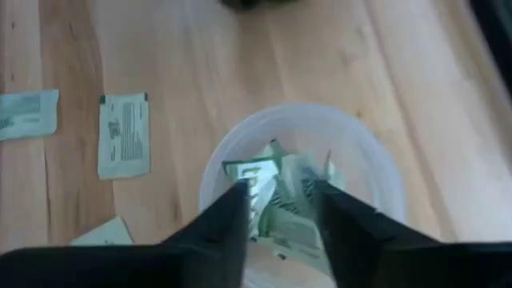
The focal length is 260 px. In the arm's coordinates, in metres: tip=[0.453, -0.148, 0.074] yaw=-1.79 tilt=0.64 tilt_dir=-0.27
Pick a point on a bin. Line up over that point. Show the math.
Bin: pixel (376, 173)
Spot straight below the gripper: (276, 195)
Offset right in the image ≈ 0.079 m
Offset up in the image ≈ 0.022 m
Image right, in the arm's axes = (cos(yaw), sin(yaw)) = (cos(-1.79), sin(-1.79)) = (-0.217, -0.976)
Image up, in the arm's axes = (-sin(yaw), cos(yaw)) = (0.976, -0.217)
Move = offset right × image right + offset up × image up = 0.079 × (-0.217, -0.976) + 0.022 × (0.976, -0.217) = (0.004, -0.082) m
Goal = tip + move = (0.453, -0.148) + (0.004, -0.082) = (0.457, -0.230) m
Distance to move = √(0.004² + (-0.082)²) = 0.082 m
Lined up before the move (within 0.02 m)? 0.082 ≥ 0.02, so no
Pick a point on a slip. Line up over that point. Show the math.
Slip: pixel (255, 171)
Spot straight below the gripper: (276, 195)
Offset right in the image ≈ -0.012 m
Offset up in the image ≈ 0.012 m
Image right, in the arm's axes = (cos(yaw), sin(yaw)) = (cos(-1.79), sin(-1.79)) = (-0.217, -0.976)
Image up, in the arm's axes = (-sin(yaw), cos(yaw)) = (0.976, -0.217)
Move = offset right × image right + offset up × image up = -0.012 × (-0.217, -0.976) + 0.012 × (0.976, -0.217) = (0.014, 0.009) m
Goal = tip + move = (0.453, -0.148) + (0.014, 0.009) = (0.467, -0.139) m
Distance to move = √(0.014² + 0.009²) = 0.017 m
Lined up before the move (within 0.02 m)? 0.017 < 0.02, so yes
